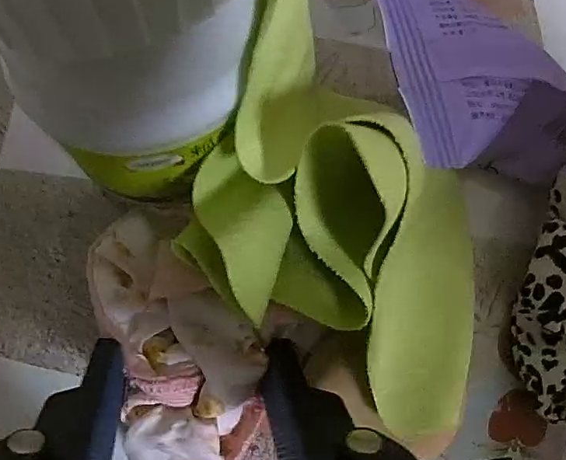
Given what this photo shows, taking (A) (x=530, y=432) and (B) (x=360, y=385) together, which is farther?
(A) (x=530, y=432)

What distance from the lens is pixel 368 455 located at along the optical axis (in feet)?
0.262

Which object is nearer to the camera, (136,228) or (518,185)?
(136,228)

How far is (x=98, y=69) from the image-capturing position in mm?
63

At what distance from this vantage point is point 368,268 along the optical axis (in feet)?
0.320

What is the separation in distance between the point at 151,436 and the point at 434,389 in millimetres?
72

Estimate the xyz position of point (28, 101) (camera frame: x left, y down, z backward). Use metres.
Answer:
(0.046, -0.024, -0.076)

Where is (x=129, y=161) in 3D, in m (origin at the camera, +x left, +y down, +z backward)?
(0.030, -0.014, -0.090)

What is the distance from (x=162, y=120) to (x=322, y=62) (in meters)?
0.092

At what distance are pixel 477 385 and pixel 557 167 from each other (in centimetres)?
7.5

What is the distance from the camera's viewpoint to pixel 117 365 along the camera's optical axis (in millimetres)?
104

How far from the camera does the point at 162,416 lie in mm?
109

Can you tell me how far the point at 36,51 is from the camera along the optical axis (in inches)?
2.20

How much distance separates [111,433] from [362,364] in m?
0.062

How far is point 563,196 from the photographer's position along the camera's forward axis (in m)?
0.133

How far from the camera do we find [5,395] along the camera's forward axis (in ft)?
0.406

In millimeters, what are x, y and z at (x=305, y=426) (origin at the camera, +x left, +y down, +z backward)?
(-5, 38, -88)

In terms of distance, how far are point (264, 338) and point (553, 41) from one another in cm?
17.1

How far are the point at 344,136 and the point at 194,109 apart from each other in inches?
1.06

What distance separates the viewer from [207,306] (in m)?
0.109

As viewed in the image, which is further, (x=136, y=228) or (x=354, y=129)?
(x=136, y=228)

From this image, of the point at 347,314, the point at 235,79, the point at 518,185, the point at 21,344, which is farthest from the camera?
the point at 518,185

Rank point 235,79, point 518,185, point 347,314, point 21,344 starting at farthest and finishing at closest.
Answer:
point 518,185
point 21,344
point 347,314
point 235,79
